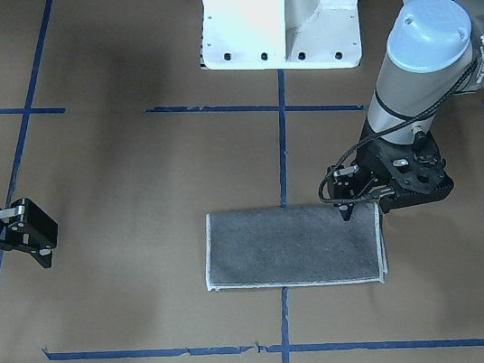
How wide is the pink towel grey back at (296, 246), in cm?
11.6
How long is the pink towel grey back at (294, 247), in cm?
25.0
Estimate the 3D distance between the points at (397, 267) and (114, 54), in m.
0.59
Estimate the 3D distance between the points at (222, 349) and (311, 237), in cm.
20.3
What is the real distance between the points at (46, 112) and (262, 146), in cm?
34.2
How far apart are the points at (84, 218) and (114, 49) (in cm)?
31.8
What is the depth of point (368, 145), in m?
0.74
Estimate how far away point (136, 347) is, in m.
0.82
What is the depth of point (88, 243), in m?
0.88
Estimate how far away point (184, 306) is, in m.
0.85
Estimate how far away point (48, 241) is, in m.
0.63
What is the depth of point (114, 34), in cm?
104.1
